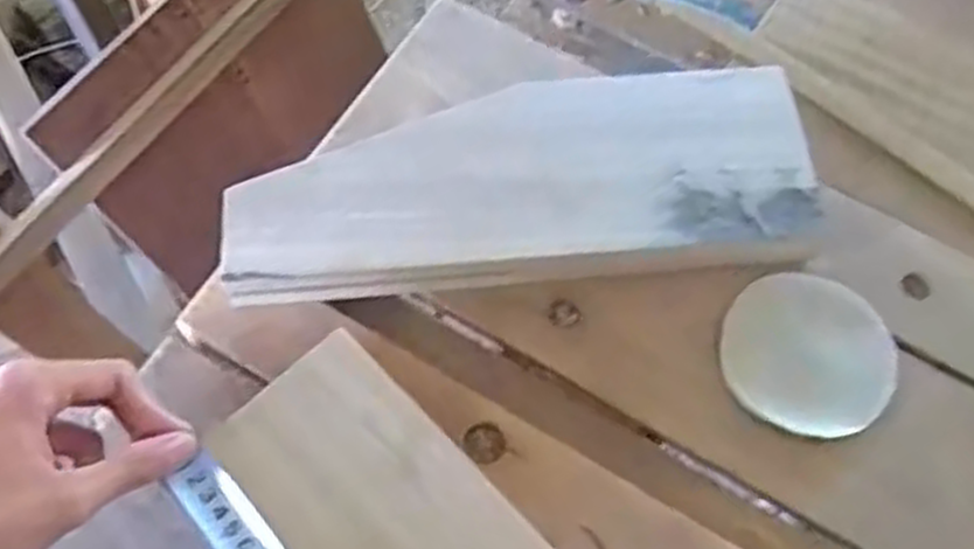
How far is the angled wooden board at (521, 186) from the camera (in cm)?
53.0
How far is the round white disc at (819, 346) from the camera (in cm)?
50.1
